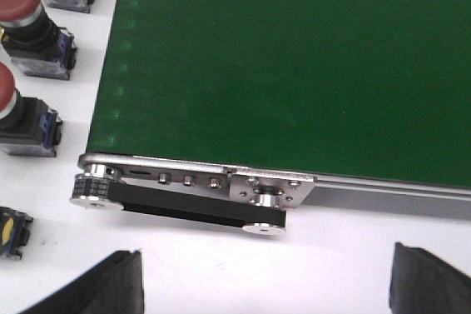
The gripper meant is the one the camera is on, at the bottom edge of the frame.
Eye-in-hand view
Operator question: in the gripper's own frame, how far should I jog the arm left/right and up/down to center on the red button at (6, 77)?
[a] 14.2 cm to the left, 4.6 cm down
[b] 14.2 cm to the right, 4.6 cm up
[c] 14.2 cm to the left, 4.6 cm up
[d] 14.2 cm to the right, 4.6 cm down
c
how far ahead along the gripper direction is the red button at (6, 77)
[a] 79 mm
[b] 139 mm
b
